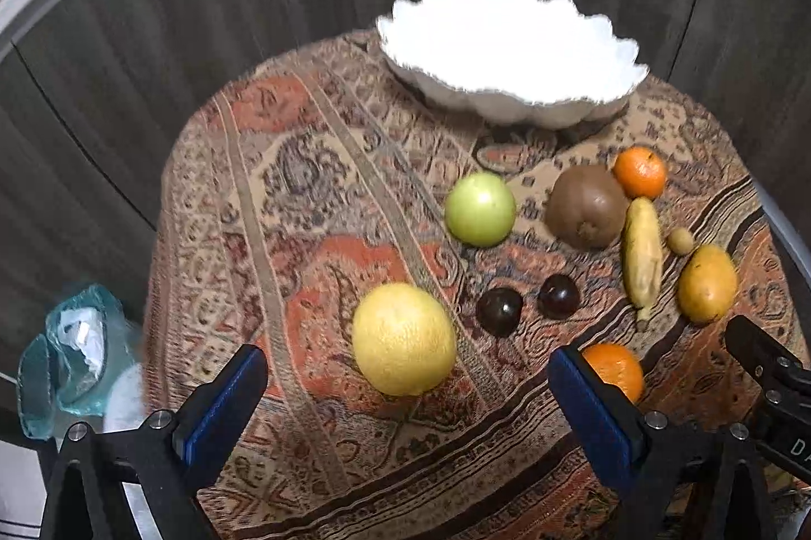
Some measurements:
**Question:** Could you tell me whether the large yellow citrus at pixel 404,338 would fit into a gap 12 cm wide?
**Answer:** yes

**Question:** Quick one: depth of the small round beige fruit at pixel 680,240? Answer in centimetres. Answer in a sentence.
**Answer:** Measured from the camera, the small round beige fruit at pixel 680,240 is 20.6 cm away.

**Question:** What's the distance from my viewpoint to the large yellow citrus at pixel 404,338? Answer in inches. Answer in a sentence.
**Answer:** From the lens, the large yellow citrus at pixel 404,338 is about 6.2 in away.

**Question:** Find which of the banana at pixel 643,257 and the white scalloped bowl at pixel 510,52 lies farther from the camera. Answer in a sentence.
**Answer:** Of the two, the banana at pixel 643,257 and the white scalloped bowl at pixel 510,52, the farther is the white scalloped bowl.

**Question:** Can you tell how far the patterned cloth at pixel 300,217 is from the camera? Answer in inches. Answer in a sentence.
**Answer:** Measured from the camera, the patterned cloth at pixel 300,217 is 10.1 in away.

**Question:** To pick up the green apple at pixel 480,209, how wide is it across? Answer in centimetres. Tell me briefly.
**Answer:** The green apple at pixel 480,209 measures 4.7 cm across.

